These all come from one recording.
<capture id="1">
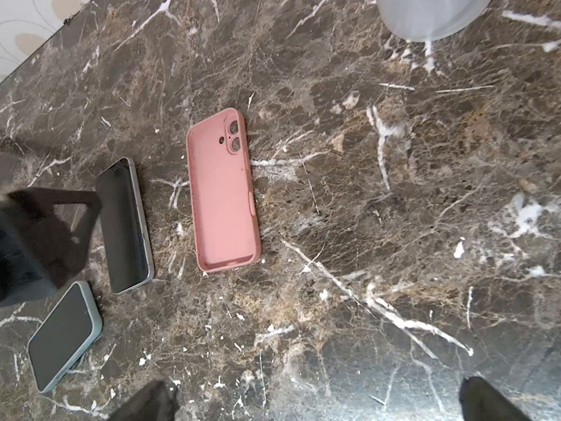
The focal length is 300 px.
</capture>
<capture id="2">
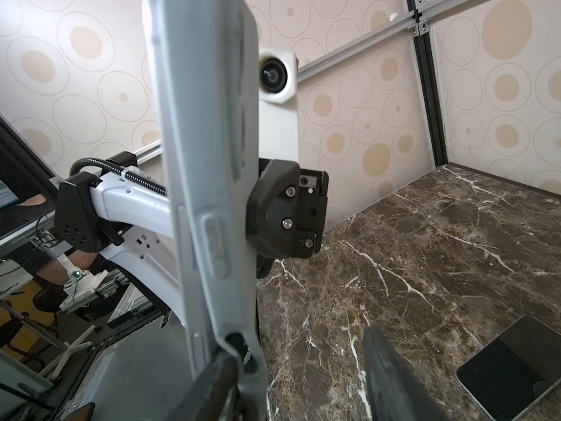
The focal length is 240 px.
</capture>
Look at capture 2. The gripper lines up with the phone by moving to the right.
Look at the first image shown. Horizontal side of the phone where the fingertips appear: right
